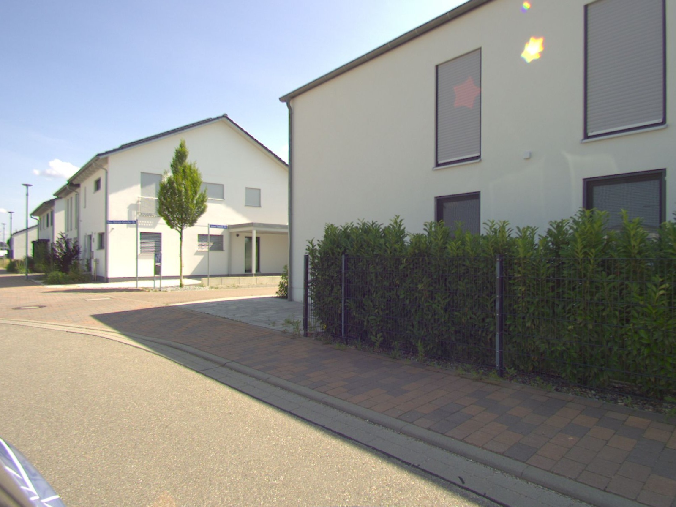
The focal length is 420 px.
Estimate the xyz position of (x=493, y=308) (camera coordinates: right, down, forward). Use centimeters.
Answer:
(181, 62, 486)

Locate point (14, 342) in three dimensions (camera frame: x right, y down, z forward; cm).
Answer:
(-567, 152, 758)

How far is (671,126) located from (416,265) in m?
4.00

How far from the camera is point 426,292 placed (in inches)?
215

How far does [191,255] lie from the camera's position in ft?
77.8

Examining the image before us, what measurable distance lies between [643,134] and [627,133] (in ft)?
0.66

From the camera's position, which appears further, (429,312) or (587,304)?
(429,312)

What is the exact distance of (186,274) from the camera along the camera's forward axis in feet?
77.3

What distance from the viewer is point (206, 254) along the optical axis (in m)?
24.2

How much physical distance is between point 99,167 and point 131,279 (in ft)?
19.1

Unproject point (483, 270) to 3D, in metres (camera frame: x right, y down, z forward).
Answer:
(1.75, 0.20, 5.01)

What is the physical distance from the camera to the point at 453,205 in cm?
842

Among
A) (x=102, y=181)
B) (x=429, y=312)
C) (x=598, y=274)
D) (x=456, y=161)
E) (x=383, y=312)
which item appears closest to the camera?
(x=598, y=274)

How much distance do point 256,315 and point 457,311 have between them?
5.81m

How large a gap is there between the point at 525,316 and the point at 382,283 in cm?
199

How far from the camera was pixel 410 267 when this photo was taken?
5644 millimetres

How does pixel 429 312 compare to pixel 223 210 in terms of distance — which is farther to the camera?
pixel 223 210

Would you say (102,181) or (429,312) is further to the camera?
(102,181)

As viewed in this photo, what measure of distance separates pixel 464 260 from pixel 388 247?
118cm

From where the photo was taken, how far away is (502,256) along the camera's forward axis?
4.72m

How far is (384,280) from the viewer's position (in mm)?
6016

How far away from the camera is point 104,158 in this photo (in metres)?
20.6

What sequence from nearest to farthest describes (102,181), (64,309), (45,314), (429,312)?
1. (429,312)
2. (45,314)
3. (64,309)
4. (102,181)
